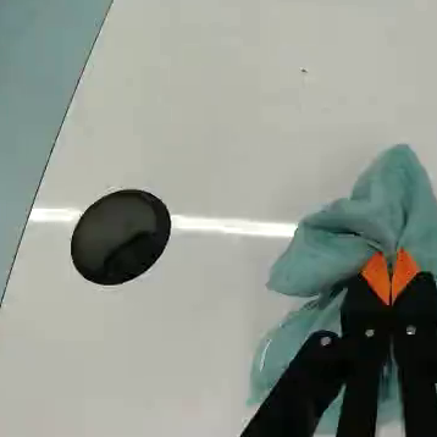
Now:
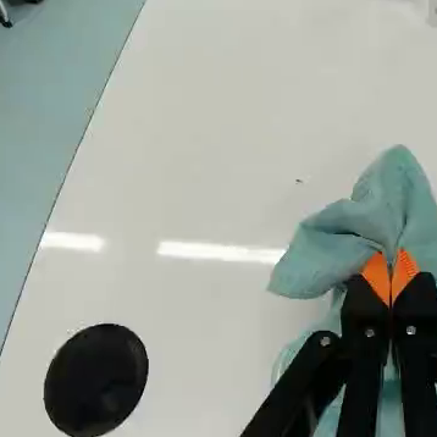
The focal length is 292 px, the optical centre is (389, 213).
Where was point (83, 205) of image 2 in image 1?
[101, 92]
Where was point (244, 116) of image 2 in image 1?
[250, 14]
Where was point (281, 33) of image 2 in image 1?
out of view
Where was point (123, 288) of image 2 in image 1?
[144, 160]
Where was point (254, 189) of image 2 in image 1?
[262, 77]
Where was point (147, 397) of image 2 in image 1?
[170, 248]
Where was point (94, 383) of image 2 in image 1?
[120, 238]
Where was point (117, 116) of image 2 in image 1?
[129, 16]
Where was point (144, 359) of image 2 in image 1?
[167, 217]
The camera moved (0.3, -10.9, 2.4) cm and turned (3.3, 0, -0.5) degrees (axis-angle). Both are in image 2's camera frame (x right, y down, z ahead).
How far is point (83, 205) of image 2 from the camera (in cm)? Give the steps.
In image 1: (101, 92)
Lens distortion: too large to triangulate
Depth by eye ≈ 29.3 cm
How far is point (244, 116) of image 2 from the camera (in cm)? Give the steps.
In image 1: (250, 14)
Lens distortion: small
With the camera's turn undone = (250, 14) rotated by (-3.3, 0, 0.5) degrees = (257, 37)
Shift in y = 37 − 116 = -79 px
Pixels from centre = 37 − 213 = -176 px
Depth = (focal length × move down − pixels from centre × move ahead) / shift = (292 × (-10.9) − (-176) × 2.4) / (-79) = (-3182.8 − (-422.4)) / (-79) = -2760.4 / (-79) = 34.9 cm
